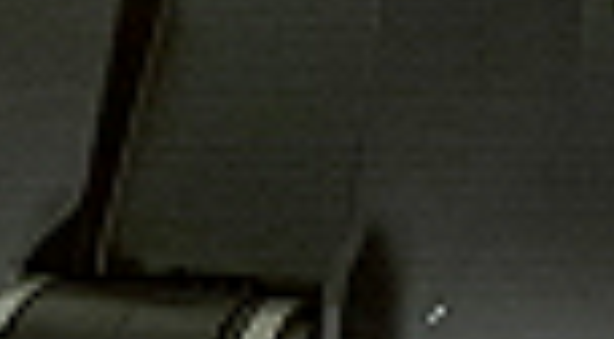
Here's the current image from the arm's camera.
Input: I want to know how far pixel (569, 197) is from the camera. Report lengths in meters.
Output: It's 0.397 m away.
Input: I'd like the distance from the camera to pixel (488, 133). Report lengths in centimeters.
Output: It's about 41.6 cm away.
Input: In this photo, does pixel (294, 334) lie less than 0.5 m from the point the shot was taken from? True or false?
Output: true
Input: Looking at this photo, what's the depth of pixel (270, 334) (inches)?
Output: 13.9 in.
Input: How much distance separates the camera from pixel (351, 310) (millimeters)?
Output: It's 407 mm away.
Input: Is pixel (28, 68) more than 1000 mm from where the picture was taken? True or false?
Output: false
